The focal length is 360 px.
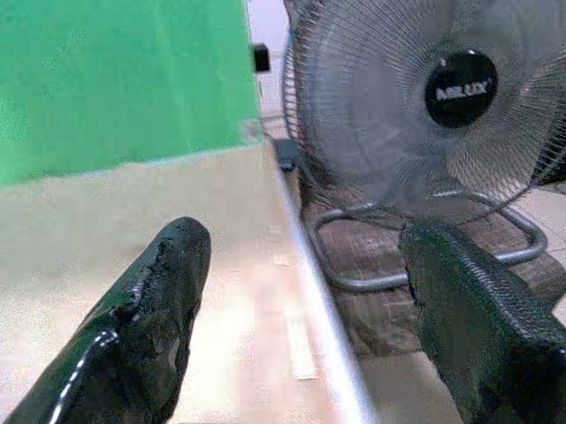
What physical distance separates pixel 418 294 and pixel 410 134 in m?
0.429

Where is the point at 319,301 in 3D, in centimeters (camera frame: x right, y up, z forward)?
(2.2, -5.9, 23.0)

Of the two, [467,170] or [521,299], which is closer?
[521,299]

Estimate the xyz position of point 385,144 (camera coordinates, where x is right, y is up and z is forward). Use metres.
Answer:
(0.136, 0.088, 0.489)

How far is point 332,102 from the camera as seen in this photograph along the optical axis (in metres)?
0.471

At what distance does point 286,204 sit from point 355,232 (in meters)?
0.432

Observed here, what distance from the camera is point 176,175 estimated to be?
40.3cm

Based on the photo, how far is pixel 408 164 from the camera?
50.5cm

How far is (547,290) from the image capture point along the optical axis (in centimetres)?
57.5

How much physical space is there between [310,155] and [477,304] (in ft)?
1.512

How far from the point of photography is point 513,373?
0.191 feet

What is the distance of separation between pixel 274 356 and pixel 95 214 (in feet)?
0.828

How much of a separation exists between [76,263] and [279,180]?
0.635 ft

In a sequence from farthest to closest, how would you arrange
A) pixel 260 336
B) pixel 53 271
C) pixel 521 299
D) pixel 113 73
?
1. pixel 113 73
2. pixel 53 271
3. pixel 260 336
4. pixel 521 299

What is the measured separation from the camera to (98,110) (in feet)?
1.295

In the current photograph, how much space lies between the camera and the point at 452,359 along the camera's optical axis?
0.075m

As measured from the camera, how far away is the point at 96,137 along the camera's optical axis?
1.347 feet

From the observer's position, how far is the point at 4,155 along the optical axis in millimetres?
413

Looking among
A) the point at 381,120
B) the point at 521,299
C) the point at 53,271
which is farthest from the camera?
the point at 381,120

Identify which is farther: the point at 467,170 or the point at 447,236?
the point at 467,170

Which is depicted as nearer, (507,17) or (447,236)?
(447,236)

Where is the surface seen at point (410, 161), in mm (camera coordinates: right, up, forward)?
(175, 67, 502)

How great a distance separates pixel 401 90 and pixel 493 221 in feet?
1.214
